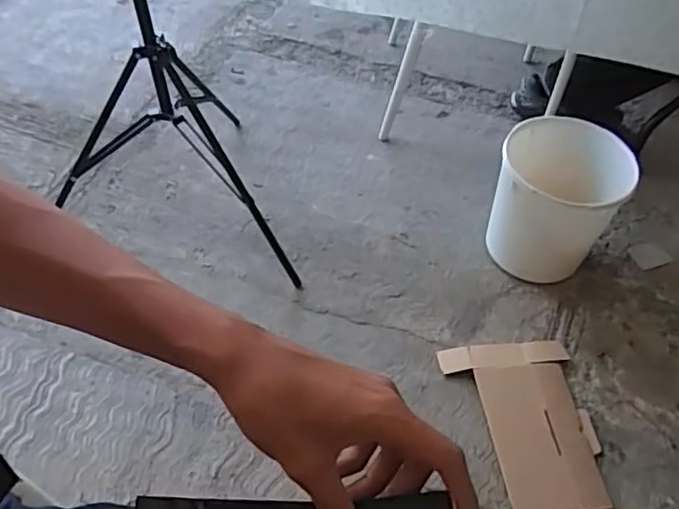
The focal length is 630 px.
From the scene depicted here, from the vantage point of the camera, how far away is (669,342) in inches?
46.67

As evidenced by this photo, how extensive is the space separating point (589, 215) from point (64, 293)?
933mm

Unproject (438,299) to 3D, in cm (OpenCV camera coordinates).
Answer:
(19.2, 8.8, 121.9)

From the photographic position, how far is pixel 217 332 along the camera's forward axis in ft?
1.198

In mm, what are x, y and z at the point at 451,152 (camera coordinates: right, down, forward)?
(273, -248, 1524)

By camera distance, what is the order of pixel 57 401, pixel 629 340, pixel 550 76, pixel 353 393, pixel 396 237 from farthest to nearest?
pixel 550 76
pixel 396 237
pixel 629 340
pixel 57 401
pixel 353 393

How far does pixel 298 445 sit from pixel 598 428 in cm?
86.4

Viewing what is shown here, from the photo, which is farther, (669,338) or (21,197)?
(669,338)

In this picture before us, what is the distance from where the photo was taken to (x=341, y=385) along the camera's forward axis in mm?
366

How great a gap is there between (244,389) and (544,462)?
810 millimetres

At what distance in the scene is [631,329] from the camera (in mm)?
1198

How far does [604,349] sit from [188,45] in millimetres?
1313

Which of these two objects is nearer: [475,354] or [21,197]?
[21,197]

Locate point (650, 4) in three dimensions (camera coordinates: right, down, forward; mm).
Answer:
(451, -364, 908)

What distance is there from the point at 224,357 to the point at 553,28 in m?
0.874

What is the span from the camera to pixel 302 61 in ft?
5.740

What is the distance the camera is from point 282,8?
1888mm

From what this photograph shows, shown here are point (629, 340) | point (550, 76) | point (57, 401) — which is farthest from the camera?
point (550, 76)

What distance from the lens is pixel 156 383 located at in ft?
3.551

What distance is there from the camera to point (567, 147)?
117.8 centimetres

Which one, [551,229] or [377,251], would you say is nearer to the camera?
[551,229]

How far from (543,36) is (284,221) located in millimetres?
616

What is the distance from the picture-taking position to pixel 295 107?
5.265 feet
